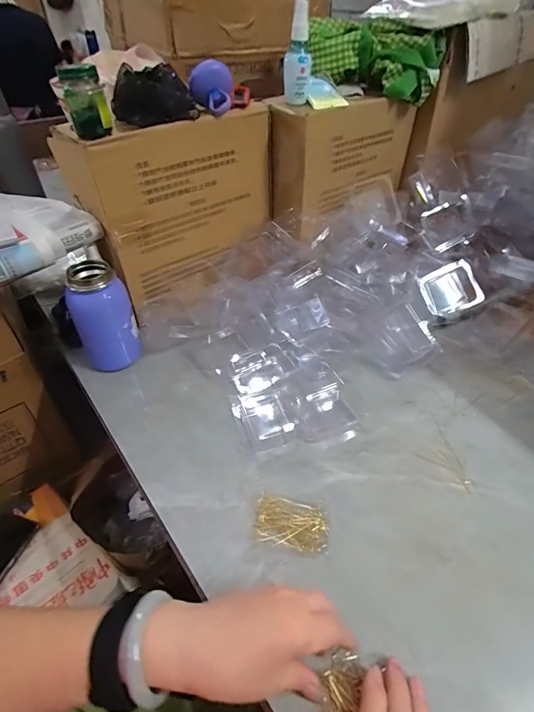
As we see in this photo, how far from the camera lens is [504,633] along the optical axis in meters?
0.328

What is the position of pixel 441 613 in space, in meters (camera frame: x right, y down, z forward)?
(0.155, 0.228, 0.342)

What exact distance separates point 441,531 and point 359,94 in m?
0.645

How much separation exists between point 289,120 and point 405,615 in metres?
0.625

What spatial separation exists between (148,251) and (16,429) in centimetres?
39.1

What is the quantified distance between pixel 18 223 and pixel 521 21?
89.0 cm

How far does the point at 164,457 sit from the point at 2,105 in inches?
30.20

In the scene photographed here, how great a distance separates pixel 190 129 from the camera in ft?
1.755

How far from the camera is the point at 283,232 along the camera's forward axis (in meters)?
0.656

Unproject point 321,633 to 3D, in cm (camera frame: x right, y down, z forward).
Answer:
(3.8, 19.5, 27.4)

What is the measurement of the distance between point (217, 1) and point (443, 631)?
3.127ft

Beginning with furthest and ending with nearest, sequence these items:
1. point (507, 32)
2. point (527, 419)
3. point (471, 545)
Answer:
point (507, 32), point (527, 419), point (471, 545)

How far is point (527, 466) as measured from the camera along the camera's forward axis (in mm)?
447

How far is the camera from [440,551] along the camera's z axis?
15.00 inches

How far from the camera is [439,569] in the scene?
369 mm

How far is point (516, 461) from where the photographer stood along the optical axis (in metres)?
0.452

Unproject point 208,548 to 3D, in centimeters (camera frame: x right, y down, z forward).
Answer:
(-5.7, 18.7, 38.2)

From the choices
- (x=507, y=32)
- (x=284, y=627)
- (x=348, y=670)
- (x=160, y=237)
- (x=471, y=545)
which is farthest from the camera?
(x=507, y=32)

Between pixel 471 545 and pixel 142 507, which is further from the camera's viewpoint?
pixel 142 507

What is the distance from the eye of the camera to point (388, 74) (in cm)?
61.9

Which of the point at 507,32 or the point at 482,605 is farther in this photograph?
the point at 507,32

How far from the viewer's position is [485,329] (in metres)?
0.613

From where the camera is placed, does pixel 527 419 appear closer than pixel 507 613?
No
